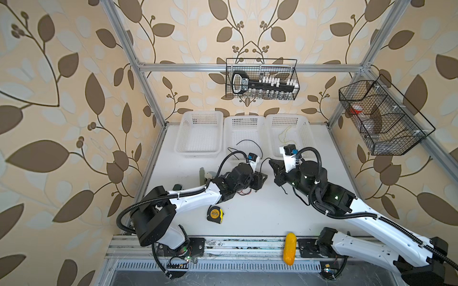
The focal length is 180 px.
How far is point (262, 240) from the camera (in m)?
0.780
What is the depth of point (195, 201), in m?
0.508
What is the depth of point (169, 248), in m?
0.615
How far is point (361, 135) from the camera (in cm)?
75.7
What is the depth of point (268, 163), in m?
0.688
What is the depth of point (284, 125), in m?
1.162
